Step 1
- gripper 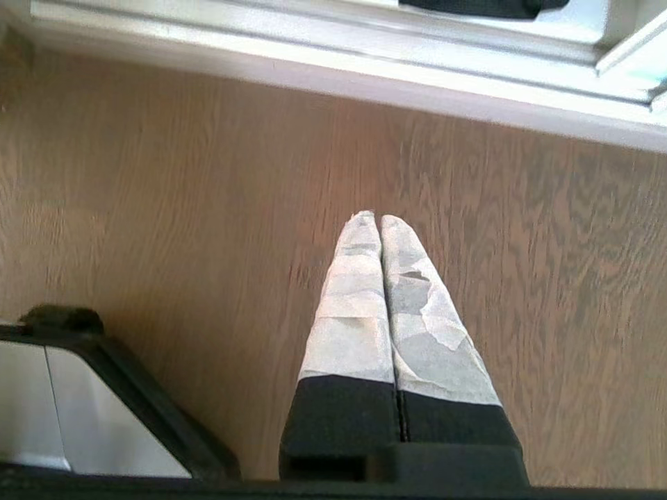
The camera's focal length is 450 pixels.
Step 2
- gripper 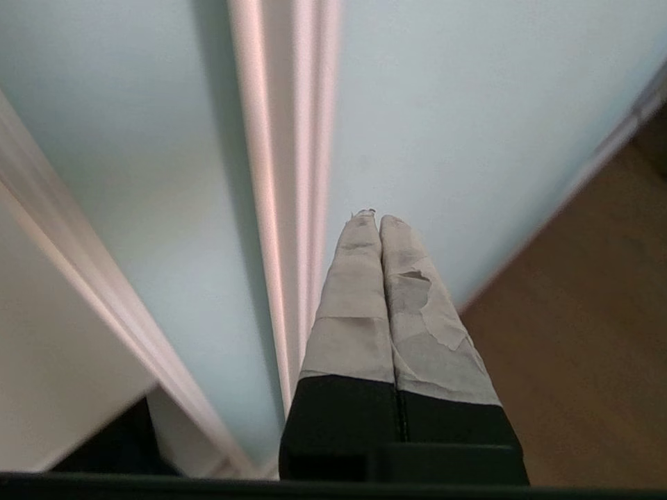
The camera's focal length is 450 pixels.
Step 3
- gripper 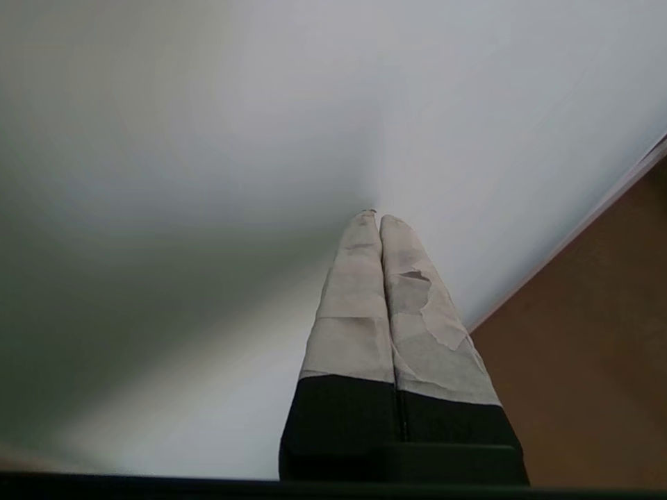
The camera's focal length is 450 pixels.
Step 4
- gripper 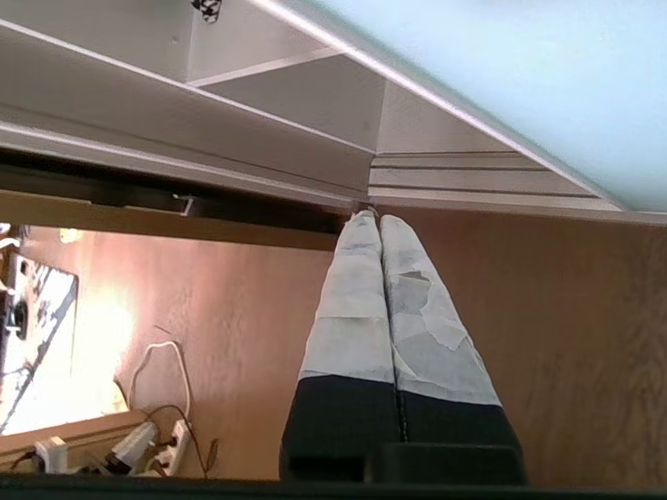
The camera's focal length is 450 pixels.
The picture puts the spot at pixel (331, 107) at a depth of 89.6 centimetres.
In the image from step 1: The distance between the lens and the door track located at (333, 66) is 60.7 centimetres.
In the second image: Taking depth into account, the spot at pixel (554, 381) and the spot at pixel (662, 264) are 47.9 centimetres apart.
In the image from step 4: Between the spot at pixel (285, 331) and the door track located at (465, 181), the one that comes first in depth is the door track located at (465, 181).
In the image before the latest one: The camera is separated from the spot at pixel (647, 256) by 116.6 centimetres.
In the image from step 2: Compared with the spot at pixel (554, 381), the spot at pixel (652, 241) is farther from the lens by 19.8 centimetres.
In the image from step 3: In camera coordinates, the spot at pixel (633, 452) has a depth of 89.6 centimetres.
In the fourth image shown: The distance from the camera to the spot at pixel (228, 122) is 76.8 centimetres.
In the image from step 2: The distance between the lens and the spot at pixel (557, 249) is 122.3 centimetres.
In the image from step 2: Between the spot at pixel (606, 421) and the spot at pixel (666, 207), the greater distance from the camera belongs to the spot at pixel (666, 207).
